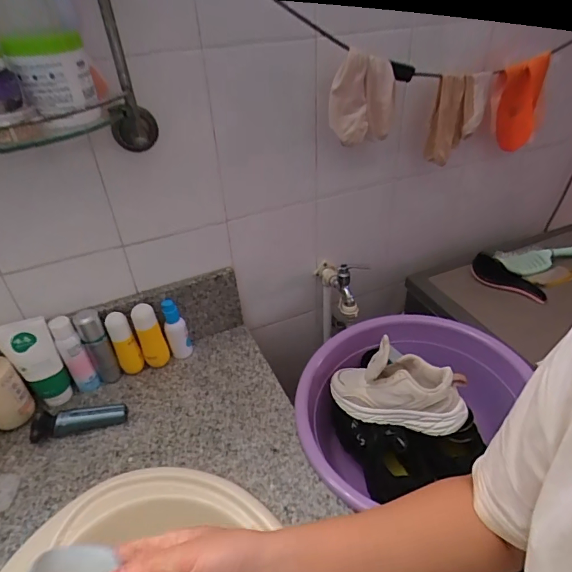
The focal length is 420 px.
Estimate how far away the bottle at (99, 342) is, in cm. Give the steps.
Endpoints: (82, 310), (113, 383)
Physical size: about 15.4 cm
Apparent size = sqrt((113 - 82)^2 + (383 - 310)^2) = 79 px
Distance = focal length * physical size / apparent size = 420 * 15.4 / 79 = 81.9 cm
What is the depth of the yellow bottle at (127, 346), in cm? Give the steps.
Endpoints: (112, 311), (136, 374)
Physical size: about 13.3 cm
Apparent size = sqrt((136 - 112)^2 + (374 - 311)^2) = 67 px
Distance = focal length * physical size / apparent size = 420 * 13.3 / 67 = 83.4 cm
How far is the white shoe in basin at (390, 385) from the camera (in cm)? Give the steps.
Endpoints: (339, 369), (459, 429)
Physical size: about 24.1 cm
Apparent size = sqrt((459 - 339)^2 + (429 - 369)^2) = 134 px
Distance = focal length * physical size / apparent size = 420 * 24.1 / 134 = 75.5 cm
